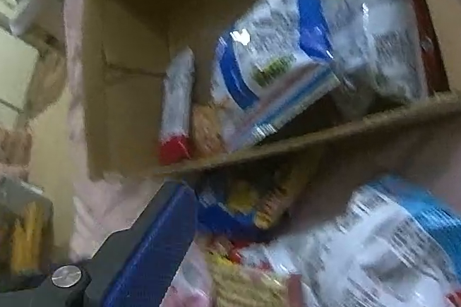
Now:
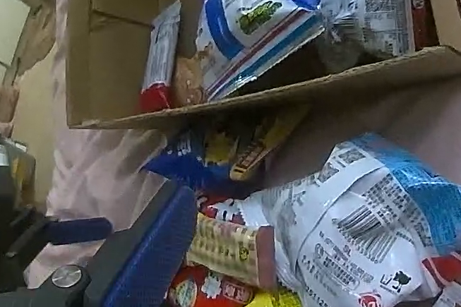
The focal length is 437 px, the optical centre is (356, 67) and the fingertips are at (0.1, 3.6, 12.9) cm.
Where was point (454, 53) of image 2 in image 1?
out of view
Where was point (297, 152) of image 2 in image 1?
[318, 198]
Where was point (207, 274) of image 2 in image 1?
out of view
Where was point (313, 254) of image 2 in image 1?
[342, 297]
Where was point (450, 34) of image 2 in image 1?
[459, 74]
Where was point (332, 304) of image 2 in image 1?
out of view
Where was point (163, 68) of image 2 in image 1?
[180, 118]
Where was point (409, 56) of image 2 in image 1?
[421, 101]
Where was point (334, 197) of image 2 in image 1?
[360, 242]
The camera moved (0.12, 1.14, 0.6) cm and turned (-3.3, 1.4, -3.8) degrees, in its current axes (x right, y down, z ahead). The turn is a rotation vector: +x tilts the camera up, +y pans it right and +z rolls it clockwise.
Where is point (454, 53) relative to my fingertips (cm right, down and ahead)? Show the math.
In image 1: out of view, so can't triangulate
Depth by eye ≈ 18.4 cm
Right of the camera = (x - centre x) * depth / focal length = (454 - 356) * 18.4 / 437 = 4.1 cm
Down from the camera = (y - centre y) * depth / focal length = (53 - 67) * 18.4 / 437 = -0.6 cm
From the fingertips = (right, down, depth) - fingertips = (4.1, -0.6, 18.4) - (0.1, 3.6, 12.9) = (4.0, -4.2, 5.5) cm
Would the fingertips close on that exact spot? no
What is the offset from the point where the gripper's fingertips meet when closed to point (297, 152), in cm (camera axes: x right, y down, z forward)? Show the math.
In image 1: (318, 198)
Lens distortion: too large to triangulate
Depth by eye ≈ 27.6 cm
Right of the camera ≈ -3.8 cm
Down from the camera ≈ 5.5 cm
From the fingertips = (right, down, depth) - fingertips = (-3.8, 5.5, 27.6) - (0.1, 3.6, 12.9) = (-3.9, 1.9, 14.7) cm
Would the fingertips close on that exact spot? no
